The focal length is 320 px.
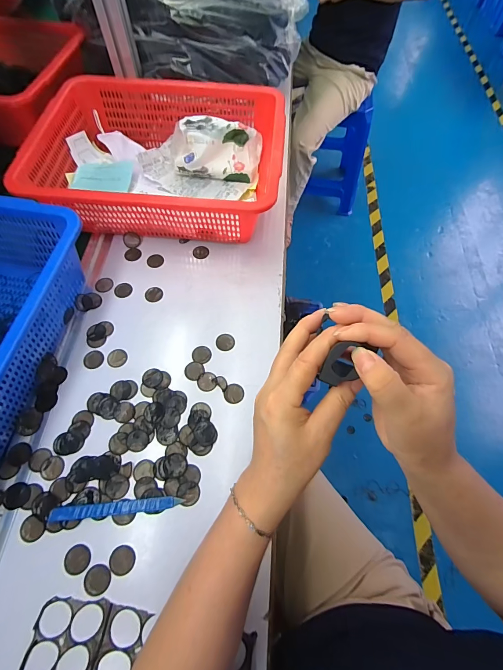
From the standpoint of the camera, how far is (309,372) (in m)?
0.242

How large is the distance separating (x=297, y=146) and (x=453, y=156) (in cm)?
122.4

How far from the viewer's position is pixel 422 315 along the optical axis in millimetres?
1318

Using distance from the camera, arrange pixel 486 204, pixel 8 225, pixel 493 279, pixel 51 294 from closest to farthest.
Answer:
pixel 51 294 → pixel 8 225 → pixel 493 279 → pixel 486 204

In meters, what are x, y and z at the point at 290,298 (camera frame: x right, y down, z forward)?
(0.139, -0.129, 1.161)

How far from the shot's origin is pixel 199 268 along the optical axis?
53.9 cm

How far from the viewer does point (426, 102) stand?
77.65 inches

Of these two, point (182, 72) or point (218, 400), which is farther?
point (182, 72)

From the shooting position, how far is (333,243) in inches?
58.21

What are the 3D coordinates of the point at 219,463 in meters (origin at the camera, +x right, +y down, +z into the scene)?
(-0.040, 0.161, 0.406)

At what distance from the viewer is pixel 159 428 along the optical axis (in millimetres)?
420

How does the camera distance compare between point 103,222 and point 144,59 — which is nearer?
point 103,222

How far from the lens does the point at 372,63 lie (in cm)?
111.6

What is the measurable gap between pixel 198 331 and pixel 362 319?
11.35 inches

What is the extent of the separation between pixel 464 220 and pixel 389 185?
0.397 m

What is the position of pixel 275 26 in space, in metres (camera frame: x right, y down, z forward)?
(0.047, -0.608, 0.641)

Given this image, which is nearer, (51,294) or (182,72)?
(51,294)

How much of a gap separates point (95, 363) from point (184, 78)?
53.4 cm

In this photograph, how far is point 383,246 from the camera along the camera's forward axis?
4.832ft

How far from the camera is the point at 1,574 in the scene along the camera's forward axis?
34.3cm

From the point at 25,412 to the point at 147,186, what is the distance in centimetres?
40.4

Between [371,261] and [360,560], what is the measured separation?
1233 mm

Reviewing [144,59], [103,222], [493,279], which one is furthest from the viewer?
[493,279]
